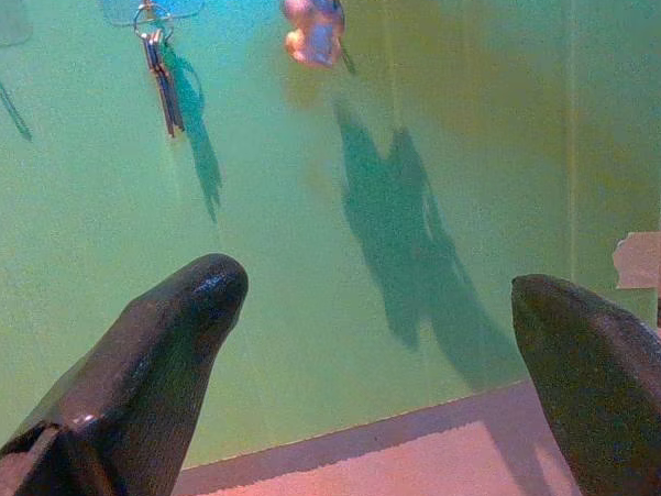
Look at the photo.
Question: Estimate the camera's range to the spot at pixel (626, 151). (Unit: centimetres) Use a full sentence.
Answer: In camera coordinates, the spot at pixel (626, 151) has a depth of 30.3 cm.

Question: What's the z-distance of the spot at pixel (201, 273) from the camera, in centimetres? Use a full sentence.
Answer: The camera is separated from the spot at pixel (201, 273) by 8.9 cm.

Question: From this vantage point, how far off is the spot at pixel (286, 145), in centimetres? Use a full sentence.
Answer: The estimated depth of the spot at pixel (286, 145) from the camera is 26.4 cm.

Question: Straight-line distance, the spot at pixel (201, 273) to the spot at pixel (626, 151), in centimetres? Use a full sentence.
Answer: Going straight from the spot at pixel (201, 273) to the spot at pixel (626, 151) covers 32.1 cm.

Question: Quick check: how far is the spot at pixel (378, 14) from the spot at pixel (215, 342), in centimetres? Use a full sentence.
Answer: Measured in 3D, the distance from the spot at pixel (378, 14) to the spot at pixel (215, 342) is 22.8 cm.

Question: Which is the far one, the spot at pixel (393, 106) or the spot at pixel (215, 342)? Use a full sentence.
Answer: Ranking the spot at pixel (393, 106) and the spot at pixel (215, 342) by depth, the farther comes out as the spot at pixel (393, 106).

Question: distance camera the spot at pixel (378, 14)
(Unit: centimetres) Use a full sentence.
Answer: From where the picture was taken, the spot at pixel (378, 14) is about 25.3 cm away.

